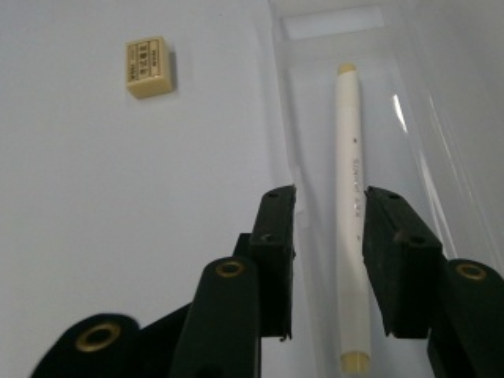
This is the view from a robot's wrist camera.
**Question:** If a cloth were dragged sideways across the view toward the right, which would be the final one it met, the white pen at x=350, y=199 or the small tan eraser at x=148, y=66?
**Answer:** The white pen

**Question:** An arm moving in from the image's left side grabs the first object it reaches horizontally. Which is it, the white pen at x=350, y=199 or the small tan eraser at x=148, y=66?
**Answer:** The small tan eraser

